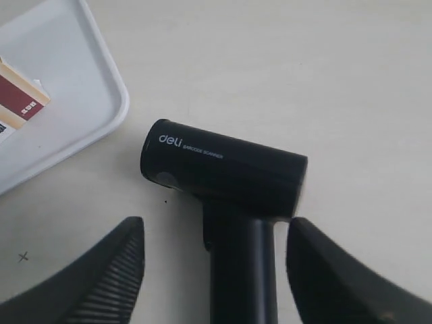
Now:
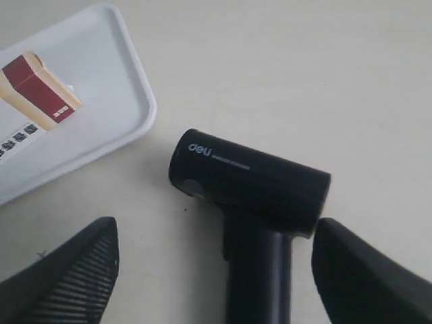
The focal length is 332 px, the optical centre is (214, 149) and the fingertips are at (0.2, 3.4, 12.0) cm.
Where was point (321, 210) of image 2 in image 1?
[299, 194]
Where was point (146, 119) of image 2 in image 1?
[119, 111]
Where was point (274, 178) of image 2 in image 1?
[249, 165]
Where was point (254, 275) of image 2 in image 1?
[236, 265]
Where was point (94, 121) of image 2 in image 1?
[65, 116]
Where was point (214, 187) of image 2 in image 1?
[188, 179]
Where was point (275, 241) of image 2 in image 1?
[256, 228]
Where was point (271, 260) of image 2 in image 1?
[253, 249]
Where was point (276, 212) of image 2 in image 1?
[254, 199]
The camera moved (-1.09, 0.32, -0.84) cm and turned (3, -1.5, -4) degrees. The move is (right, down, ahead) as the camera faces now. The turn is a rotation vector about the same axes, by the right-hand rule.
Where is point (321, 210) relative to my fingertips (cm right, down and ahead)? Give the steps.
Same point in image 1: (299, 194)
Lens distortion: small
With the camera's turn undone = (299, 194) rotated by (-3, 1.5, 4) degrees = (305, 218)
Shift in x = 305 - 321 = -16 px
Pixels from centre = 305 - 214 = 91 px
Depth = (focal length * move right - pixels from centre * move ahead) / shift = (332 * (-1.09) - 91 * (-0.84)) / (-16) = (-361.88 - (-76.44)) / (-16) = -285.44 / (-16) = 17.8 cm
Right of the camera = (x - centre x) * depth / focal length = (321 - 214) * 17.8 / 332 = 5.7 cm
Down from the camera = (y - centre y) * depth / focal length = (210 - 149) * 17.8 / 332 = 3.3 cm
From the fingertips = (right, down, depth) - fingertips = (5.7, 3.3, 17.8) - (0.2, 3.4, 12.0) = (5.5, -0.1, 5.8) cm
Would closing now pinch that exact spot? no
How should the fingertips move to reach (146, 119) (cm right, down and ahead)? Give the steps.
Same point in image 1: (119, 111)
Lens distortion: small
With the camera's turn undone = (119, 111) rotated by (-3, 1.5, 4) degrees = (131, 123)
Shift in x = 131 - 146 = -15 px
Pixels from centre = 131 - 214 = -83 px
Depth = (focal length * move right - pixels from centre * move ahead) / shift = (332 * (-1.09) - (-83) * (-0.84)) / (-15) = (-361.88 - 69.72) / (-15) = -431.6 / (-15) = 28.8 cm
Right of the camera = (x - centre x) * depth / focal length = (146 - 214) * 28.8 / 332 = -5.9 cm
Down from the camera = (y - centre y) * depth / focal length = (119 - 149) * 28.8 / 332 = -2.6 cm
From the fingertips = (right, down, depth) - fingertips = (-5.9, -2.6, 28.8) - (0.2, 3.4, 12.0) = (-6.1, -6.0, 16.8) cm
Would closing now pinch that exact spot? no
